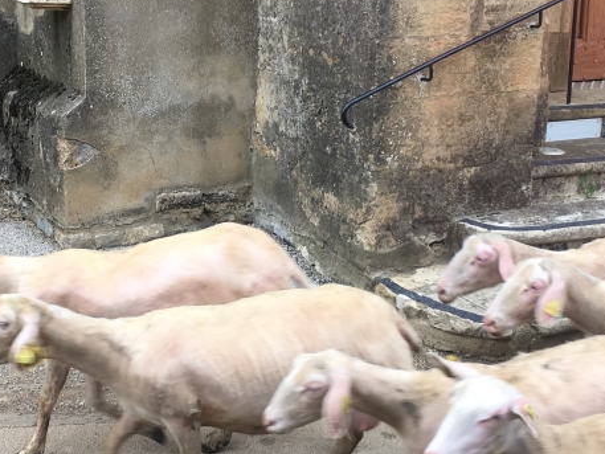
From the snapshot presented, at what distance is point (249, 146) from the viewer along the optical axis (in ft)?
22.7

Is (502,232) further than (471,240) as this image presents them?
Yes

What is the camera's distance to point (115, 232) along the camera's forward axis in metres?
6.64

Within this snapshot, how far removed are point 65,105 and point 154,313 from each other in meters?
2.69

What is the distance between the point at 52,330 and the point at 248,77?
324 cm

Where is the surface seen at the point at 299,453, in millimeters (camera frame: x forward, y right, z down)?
(4588, -13, 923)

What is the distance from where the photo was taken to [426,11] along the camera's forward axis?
556cm

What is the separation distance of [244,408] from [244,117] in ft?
10.7

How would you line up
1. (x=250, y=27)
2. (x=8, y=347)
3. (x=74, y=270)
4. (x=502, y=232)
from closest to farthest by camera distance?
1. (x=8, y=347)
2. (x=74, y=270)
3. (x=502, y=232)
4. (x=250, y=27)

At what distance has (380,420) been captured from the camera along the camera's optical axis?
142 inches

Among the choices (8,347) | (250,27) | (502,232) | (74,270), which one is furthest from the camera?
(250,27)

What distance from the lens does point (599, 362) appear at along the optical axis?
12.4 feet

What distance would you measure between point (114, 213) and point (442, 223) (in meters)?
1.99

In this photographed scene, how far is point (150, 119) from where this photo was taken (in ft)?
21.6

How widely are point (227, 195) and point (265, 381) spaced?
10.4ft

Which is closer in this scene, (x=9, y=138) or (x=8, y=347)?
(x=8, y=347)

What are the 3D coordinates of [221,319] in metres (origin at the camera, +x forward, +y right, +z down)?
(4.02, -0.29, 0.33)

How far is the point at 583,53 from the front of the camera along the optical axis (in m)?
7.79

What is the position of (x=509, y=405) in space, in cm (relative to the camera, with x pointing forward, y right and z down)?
(308, 56, 48)

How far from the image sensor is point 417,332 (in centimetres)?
542

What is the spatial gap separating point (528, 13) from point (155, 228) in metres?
2.54

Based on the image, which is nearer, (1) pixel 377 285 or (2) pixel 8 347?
(2) pixel 8 347

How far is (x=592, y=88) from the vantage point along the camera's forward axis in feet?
25.4
